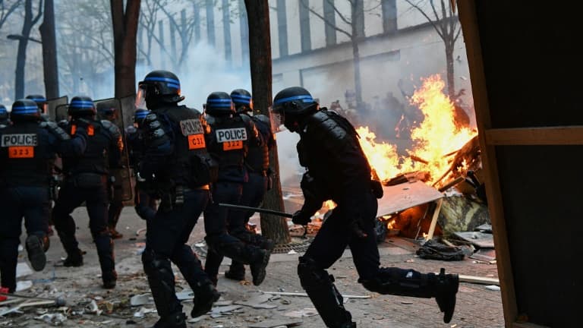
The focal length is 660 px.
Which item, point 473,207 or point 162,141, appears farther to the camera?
point 473,207

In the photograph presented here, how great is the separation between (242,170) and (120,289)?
1781 mm

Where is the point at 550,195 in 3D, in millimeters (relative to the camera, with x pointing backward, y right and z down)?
(-2885, 1139, 138)

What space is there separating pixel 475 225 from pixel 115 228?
19.4 feet

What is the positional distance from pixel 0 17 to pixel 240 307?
29.7 metres

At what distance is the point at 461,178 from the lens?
8766 millimetres

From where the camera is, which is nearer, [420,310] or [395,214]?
[420,310]

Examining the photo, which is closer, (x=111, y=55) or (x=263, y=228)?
(x=263, y=228)

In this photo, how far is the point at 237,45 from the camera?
34.6 metres

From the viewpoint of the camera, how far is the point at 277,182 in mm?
8422

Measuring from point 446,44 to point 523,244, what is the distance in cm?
1645

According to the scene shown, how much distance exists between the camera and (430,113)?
12.9 m

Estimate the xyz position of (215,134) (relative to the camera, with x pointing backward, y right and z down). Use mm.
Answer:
(-6418, -738, -293)

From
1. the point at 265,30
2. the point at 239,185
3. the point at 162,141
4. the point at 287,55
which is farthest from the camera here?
the point at 287,55

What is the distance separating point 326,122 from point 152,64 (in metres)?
38.9

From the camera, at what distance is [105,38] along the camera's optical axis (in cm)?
4603

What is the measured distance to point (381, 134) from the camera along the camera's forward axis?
821 inches

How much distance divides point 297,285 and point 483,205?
11.2 feet

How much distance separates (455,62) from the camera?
766 inches

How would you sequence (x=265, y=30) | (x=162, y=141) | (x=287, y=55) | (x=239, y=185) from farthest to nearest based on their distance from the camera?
(x=287, y=55)
(x=265, y=30)
(x=239, y=185)
(x=162, y=141)

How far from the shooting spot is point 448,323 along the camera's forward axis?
468 centimetres

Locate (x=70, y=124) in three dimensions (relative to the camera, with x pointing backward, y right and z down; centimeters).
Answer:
(-746, -251, -45)

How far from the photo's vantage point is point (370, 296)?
19.4ft
